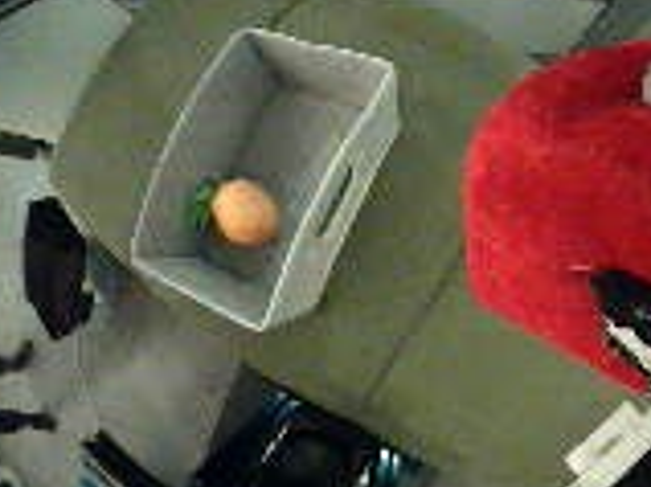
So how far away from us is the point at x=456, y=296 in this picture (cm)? roughly 46.4 cm
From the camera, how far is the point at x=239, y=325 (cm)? roughly 57.3 cm
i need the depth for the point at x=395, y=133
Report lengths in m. roughly 0.488 m
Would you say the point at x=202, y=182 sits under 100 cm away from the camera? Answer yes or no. yes
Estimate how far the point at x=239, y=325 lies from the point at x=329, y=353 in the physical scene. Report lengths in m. roughly 0.177 m
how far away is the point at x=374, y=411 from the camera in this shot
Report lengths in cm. roughly 48.6 cm
